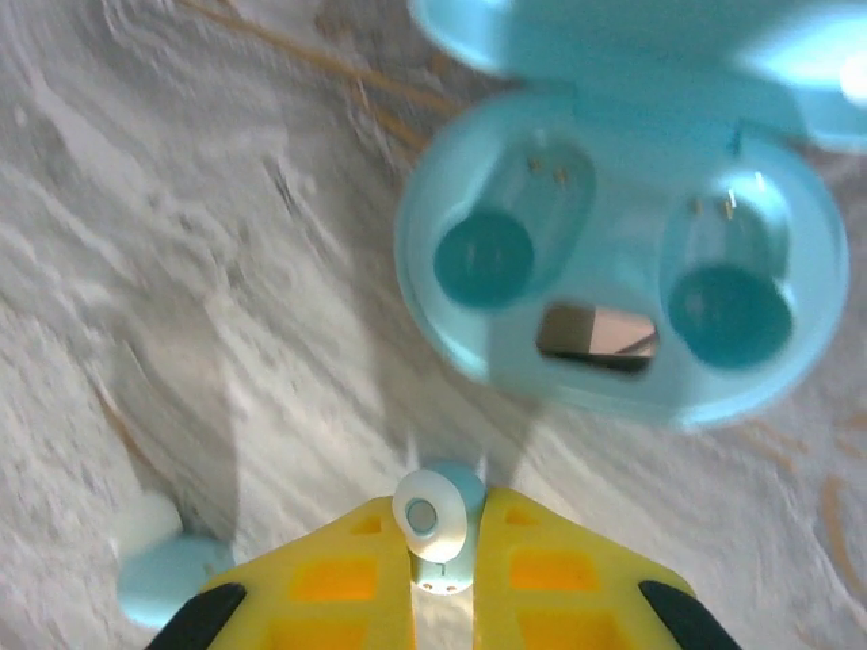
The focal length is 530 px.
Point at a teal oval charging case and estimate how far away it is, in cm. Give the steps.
Pixel: (633, 183)
Endpoints: (400, 212), (839, 212)
Size in pixels = 839 - 400 = 439 px
Physical size ≈ 5.6 cm
Distance = focal length * physical size / size in pixels = 530 * 5.6 / 439 = 6.8 cm
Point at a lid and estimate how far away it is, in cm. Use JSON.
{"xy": [778, 67], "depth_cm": 7.3}
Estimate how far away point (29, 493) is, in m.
0.11
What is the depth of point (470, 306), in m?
0.07
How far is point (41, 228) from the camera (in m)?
0.10
